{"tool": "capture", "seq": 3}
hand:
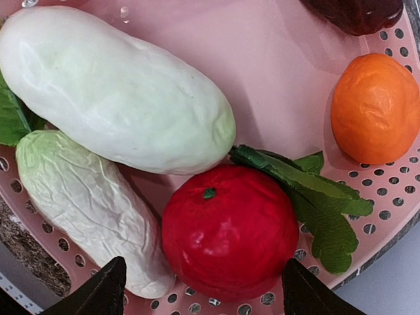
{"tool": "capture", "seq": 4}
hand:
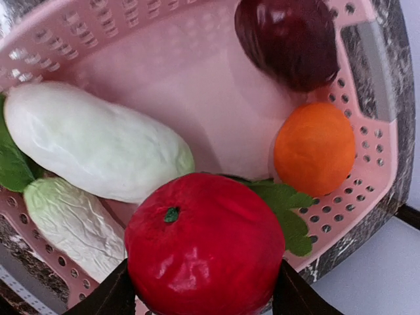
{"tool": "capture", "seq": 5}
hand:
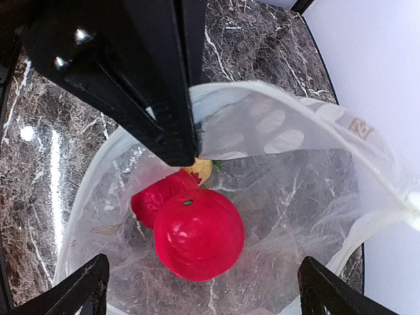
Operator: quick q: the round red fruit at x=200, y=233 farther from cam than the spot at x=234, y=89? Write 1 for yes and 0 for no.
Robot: 1
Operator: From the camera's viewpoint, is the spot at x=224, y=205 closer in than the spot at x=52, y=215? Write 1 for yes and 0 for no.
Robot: 1
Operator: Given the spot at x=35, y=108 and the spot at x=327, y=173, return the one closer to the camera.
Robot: spot at x=35, y=108
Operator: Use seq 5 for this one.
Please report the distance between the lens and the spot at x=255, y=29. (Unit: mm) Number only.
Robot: 463
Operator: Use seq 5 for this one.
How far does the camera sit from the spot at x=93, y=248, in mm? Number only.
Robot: 281
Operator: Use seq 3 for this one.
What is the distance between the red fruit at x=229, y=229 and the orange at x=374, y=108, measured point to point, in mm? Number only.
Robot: 112
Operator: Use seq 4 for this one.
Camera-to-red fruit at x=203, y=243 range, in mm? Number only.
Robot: 69
